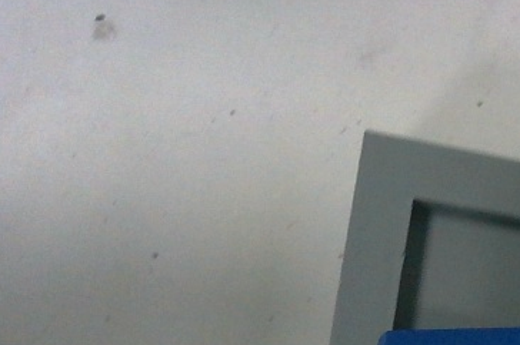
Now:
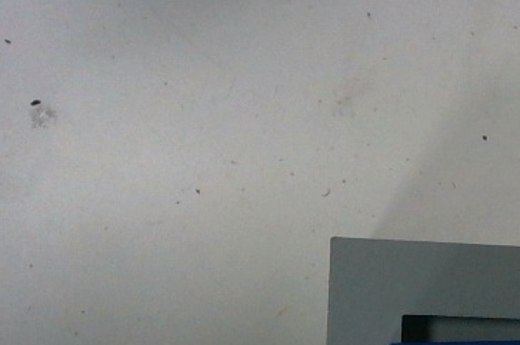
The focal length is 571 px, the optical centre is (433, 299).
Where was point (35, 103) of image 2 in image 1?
[99, 18]
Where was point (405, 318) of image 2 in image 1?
[413, 202]
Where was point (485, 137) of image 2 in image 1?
[479, 104]
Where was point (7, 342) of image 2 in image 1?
[41, 220]
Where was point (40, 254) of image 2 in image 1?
[83, 147]
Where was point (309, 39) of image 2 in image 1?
[343, 2]
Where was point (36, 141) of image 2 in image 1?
[95, 51]
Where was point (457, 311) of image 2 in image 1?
[456, 200]
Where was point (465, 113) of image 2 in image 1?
[465, 82]
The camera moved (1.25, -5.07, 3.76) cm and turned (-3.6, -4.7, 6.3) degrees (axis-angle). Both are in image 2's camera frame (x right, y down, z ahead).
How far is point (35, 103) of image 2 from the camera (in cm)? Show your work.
Match in image 1: (99, 18)
Lens distortion: too large to triangulate
Estimated depth ≈ 22.5 cm
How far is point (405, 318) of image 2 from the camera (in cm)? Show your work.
Match in image 1: (413, 202)
Lens distortion: small
With the camera's turn undone = (413, 202) rotated by (3.6, 4.7, -6.3) degrees = (447, 165)
Parallax in y = 165 - 318 = -153 px
Pixels from centre = 165 - 299 = -134 px
Depth = (focal length × move down - pixels from centre × move ahead) / parallax = (571 × (-5.07) - (-134) × 3.76) / (-153) = (-2894.97 - (-503.84)) / (-153) = -2391.13 / (-153) = 15.6 cm
